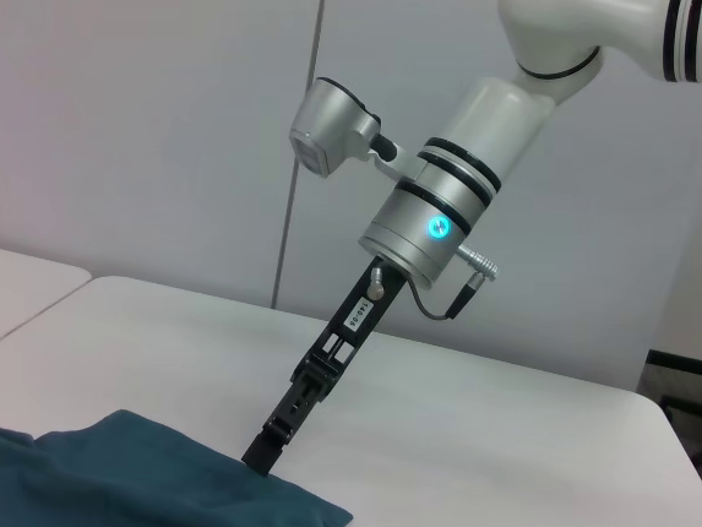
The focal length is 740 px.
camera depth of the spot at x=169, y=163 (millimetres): 751
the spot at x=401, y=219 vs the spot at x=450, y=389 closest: spot at x=401, y=219
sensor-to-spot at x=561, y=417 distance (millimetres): 665
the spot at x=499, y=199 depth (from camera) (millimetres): 724
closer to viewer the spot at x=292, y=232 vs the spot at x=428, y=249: spot at x=428, y=249
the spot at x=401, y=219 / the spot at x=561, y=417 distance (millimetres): 314
